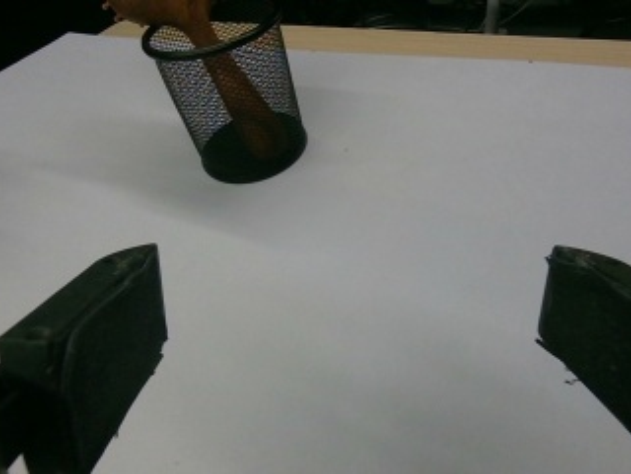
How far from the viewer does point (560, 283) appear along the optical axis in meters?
0.083

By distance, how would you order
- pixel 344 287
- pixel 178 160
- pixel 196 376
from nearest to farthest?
pixel 196 376, pixel 344 287, pixel 178 160

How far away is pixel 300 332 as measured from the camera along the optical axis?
218 mm

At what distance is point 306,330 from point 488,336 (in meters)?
0.087

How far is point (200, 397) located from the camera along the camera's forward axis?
20.4 centimetres

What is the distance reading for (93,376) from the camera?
0.207 ft

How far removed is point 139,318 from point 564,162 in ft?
0.895

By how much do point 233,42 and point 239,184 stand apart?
3.97 inches

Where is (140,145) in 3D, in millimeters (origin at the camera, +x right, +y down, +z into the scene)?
(-149, -78, 364)

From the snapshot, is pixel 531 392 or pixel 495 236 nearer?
pixel 531 392

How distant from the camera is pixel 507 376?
18.7cm

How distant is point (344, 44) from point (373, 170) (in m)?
0.246

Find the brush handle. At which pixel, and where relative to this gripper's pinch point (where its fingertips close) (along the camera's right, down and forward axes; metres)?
(235, 89), offset (-0.056, -0.094, 0.142)

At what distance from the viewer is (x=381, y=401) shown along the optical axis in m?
0.188

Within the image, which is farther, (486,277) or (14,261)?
(14,261)

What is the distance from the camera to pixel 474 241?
0.779 ft

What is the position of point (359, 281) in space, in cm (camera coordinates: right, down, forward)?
(2.4, 2.4, 23.3)

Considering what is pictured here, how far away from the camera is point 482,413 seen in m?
0.178
